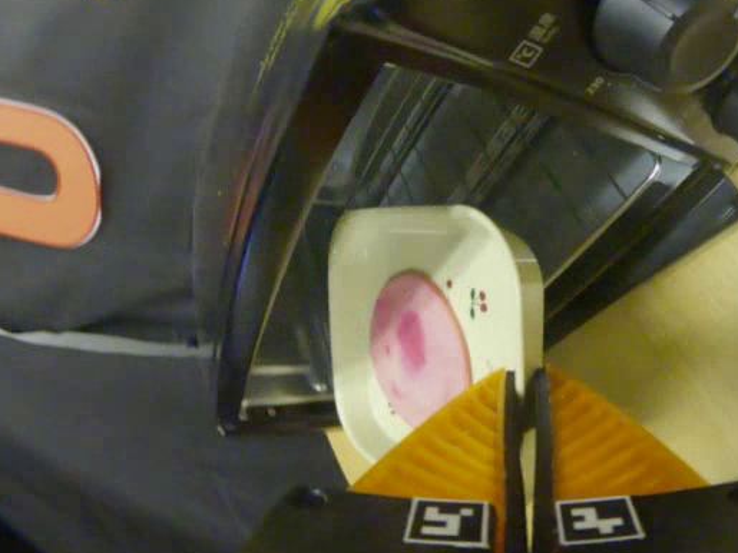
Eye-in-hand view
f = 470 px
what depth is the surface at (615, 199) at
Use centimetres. Approximately 18.6 centimetres.
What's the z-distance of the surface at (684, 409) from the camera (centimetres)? 20.1 centimetres or so.
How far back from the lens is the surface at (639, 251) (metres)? Roughly 0.196 metres from the viewpoint.
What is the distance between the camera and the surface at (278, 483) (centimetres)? The depth is 82.6 centimetres.
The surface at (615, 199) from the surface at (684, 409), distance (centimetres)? Estimated: 13.9 centimetres.
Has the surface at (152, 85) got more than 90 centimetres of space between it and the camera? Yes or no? No.
